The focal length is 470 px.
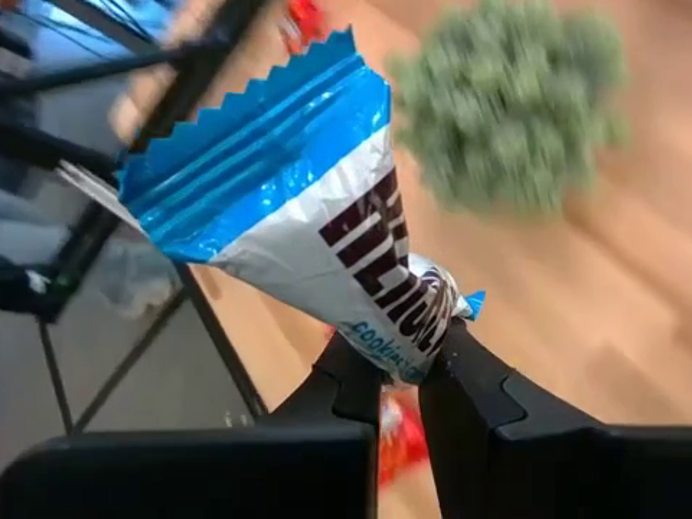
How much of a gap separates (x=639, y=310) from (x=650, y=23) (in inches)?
8.31

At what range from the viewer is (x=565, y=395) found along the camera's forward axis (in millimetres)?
320

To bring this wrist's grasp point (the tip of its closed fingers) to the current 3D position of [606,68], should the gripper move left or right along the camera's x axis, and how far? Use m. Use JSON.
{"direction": "right", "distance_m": 0.131}

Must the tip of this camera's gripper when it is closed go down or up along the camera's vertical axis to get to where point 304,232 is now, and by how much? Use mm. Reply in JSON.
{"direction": "up", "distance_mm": 21}

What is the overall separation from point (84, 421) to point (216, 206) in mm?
2486

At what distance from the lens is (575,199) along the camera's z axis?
340 mm

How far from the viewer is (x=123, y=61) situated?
0.552 metres

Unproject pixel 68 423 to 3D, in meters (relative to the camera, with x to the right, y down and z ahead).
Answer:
(-1.288, 0.761, 2.235)

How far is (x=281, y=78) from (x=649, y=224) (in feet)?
1.070

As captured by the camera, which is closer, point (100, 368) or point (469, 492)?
point (469, 492)

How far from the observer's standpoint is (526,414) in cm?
6.0

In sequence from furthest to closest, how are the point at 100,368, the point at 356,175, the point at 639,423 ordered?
1. the point at 100,368
2. the point at 639,423
3. the point at 356,175

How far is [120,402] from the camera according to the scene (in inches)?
79.02

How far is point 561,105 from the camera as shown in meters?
0.246

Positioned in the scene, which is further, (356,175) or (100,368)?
(100,368)

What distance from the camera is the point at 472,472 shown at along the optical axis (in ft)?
0.213

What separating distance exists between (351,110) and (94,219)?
0.752 m

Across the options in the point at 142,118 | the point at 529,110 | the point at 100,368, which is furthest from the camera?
the point at 100,368

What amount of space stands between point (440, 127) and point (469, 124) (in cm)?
2.3

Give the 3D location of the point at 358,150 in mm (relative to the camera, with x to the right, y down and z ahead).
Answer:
(2, -15, 63)

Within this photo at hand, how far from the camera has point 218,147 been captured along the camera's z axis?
0.064m

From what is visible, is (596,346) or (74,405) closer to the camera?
(596,346)

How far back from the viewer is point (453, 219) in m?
0.394

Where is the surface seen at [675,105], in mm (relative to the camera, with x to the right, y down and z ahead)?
(229, -107, 311)

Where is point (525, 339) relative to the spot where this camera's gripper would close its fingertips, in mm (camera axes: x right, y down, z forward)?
(118, 42, 234)

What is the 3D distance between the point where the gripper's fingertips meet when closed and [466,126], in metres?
0.177
